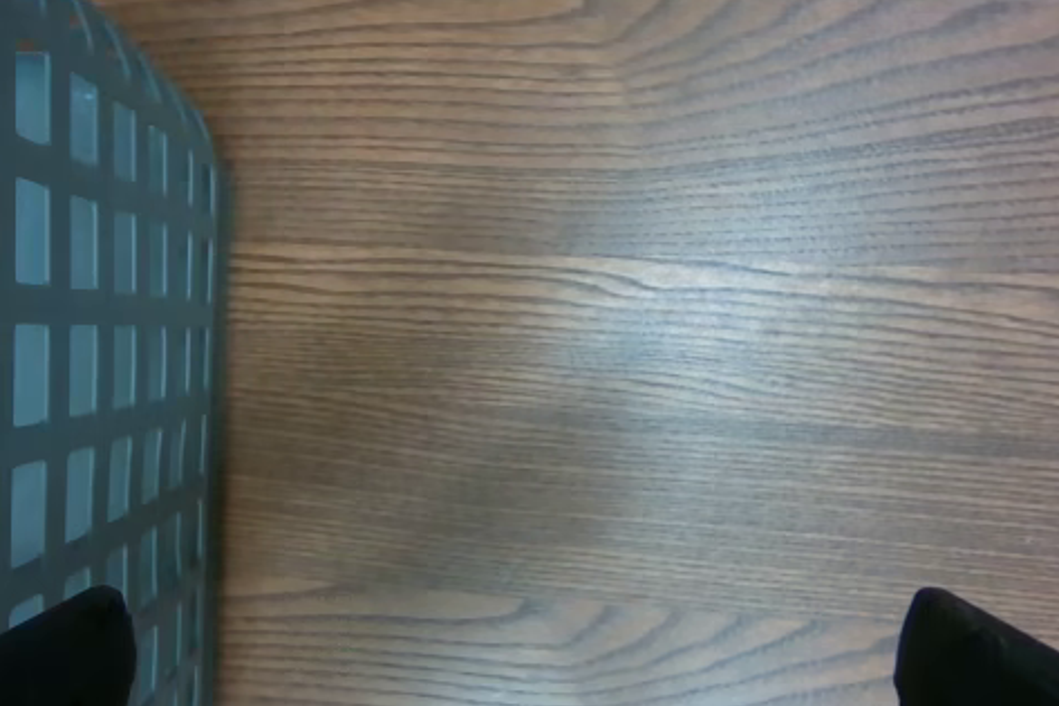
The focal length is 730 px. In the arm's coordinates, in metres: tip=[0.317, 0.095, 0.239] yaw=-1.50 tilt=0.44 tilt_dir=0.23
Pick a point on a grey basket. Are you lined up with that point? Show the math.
Grey basket: pixel (3, 189)
Where the gripper would land: (540, 434)
Error right in the image ≈ -0.139 m
Error up in the image ≈ 0.079 m
Image right, in the arm's axes = (cos(yaw), sin(yaw)) = (cos(-1.50), sin(-1.50)) = (0.071, -0.997)
Image up, in the arm's axes = (-sin(yaw), cos(yaw)) = (0.997, 0.071)
Move = error right × image right + error up × image up = -0.139 × (0.071, -0.997) + 0.079 × (0.997, 0.071) = (0.069, 0.144) m
Goal = tip + move = (0.317, 0.095) + (0.069, 0.144) = (0.386, 0.239) m
Length of the move = √(0.069² + 0.144²) = 0.160 m
Lined up (within 0.02 m)? 0.160 ≥ 0.02, so no
